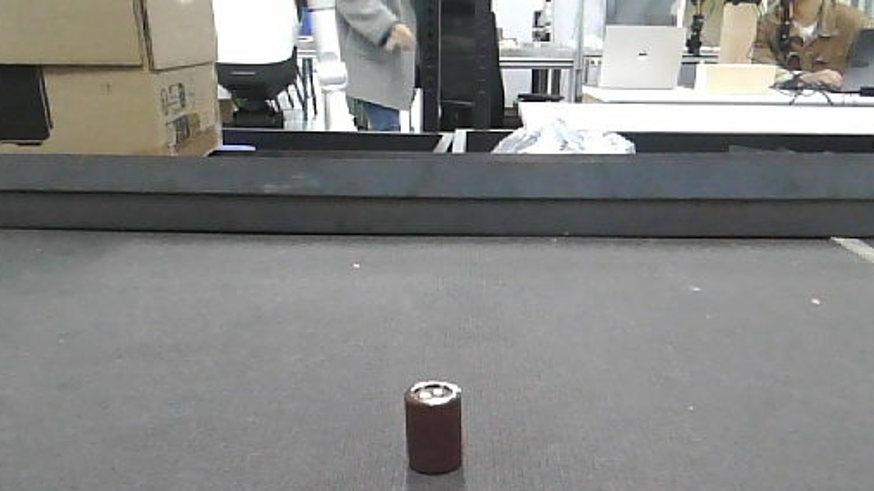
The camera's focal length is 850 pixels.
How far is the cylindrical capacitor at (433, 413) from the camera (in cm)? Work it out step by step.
Actual span ~ 4.8 cm
Edge pixels: (433, 381), (433, 474)
Span in pixels = 474 - 381 = 93 px
Depth = focal length * actual span / span in pixels = 850 * 4.8 / 93 = 43.9 cm
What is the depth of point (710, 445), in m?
0.474
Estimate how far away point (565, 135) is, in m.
1.589
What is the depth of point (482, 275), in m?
0.762
